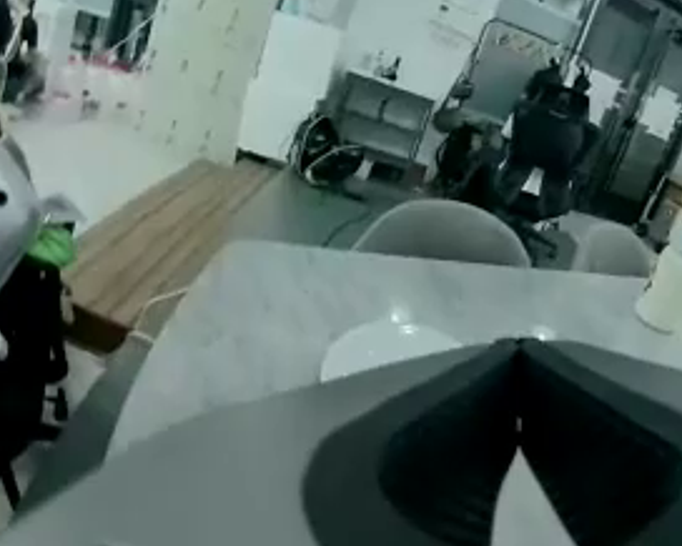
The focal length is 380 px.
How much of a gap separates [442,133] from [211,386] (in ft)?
9.66

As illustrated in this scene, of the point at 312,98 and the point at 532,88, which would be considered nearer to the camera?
the point at 532,88

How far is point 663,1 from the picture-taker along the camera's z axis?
6.622 ft

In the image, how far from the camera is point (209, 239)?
6.516 feet

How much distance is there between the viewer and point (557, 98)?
1603 mm

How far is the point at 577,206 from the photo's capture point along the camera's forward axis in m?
3.23

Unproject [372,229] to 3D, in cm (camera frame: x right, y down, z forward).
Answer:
(4.5, -6.4, 58.1)

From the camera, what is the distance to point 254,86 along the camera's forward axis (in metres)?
2.53

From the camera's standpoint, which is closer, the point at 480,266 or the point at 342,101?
the point at 480,266

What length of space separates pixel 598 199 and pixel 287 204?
295.4cm

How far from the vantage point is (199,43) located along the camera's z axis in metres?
2.49

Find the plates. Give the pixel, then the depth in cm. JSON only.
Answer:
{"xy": [377, 344], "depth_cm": 38.7}

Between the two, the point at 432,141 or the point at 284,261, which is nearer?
the point at 284,261

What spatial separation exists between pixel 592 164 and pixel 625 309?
3.30 m

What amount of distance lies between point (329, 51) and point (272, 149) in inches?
31.27

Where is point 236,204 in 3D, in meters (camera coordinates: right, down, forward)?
(-0.616, -0.378, 2.342)

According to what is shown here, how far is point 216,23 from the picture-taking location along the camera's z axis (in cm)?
240.2

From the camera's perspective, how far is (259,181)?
2684mm
